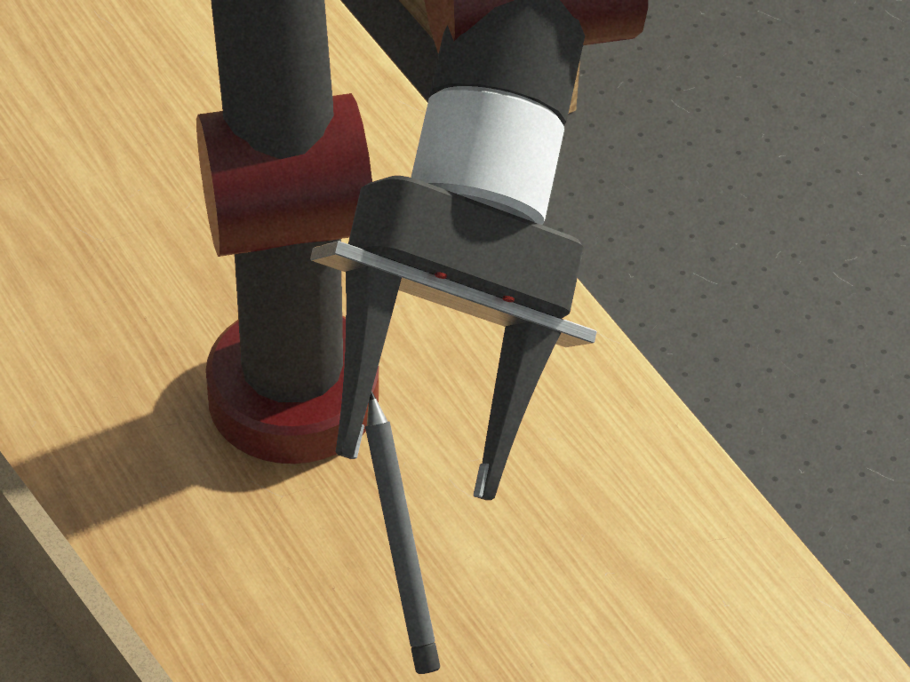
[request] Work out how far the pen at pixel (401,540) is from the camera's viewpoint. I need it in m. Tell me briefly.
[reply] Close to 1.07 meters.
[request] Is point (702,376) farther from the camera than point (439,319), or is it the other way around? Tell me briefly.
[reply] It's point (702,376).
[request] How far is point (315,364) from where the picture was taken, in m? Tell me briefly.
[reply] Somewhere near 1.50 meters.
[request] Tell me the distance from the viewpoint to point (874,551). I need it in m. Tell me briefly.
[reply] The depth is 2.27 meters.
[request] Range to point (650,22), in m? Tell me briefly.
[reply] I'd say 2.73 meters.
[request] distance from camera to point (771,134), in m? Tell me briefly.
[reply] Its depth is about 2.62 meters.
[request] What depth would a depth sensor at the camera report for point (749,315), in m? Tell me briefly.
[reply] Somewhere near 2.46 meters.
